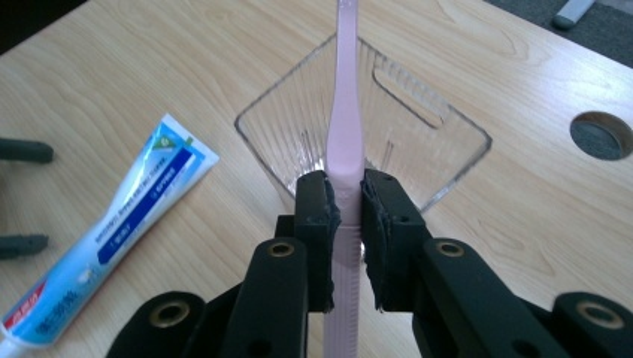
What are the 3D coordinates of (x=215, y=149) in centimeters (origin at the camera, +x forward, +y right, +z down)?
(30.6, -9.5, -2.7)

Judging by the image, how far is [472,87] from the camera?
1.014 ft

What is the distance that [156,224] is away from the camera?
0.921 ft

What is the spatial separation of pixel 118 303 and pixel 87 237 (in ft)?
0.19

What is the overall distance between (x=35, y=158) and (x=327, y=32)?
0.32 metres

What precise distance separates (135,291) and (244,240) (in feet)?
0.31

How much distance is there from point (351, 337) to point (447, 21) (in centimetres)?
35.3

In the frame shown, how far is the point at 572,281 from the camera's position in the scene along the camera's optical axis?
0.23m

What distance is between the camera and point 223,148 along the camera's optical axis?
12.05 inches

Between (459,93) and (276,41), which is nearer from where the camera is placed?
(459,93)

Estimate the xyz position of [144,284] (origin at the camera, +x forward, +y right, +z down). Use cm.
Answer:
(26.1, -13.9, 8.5)

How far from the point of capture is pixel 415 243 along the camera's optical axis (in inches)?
2.97

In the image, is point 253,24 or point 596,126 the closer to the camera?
point 596,126

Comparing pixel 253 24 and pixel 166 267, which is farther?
pixel 253 24

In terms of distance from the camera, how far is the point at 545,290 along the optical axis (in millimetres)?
232

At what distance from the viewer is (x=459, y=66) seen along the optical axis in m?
0.32

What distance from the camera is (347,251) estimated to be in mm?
96

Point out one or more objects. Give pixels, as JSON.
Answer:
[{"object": "clear cup", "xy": [462, 160]}, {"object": "pink toothbrush", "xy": [344, 112]}]
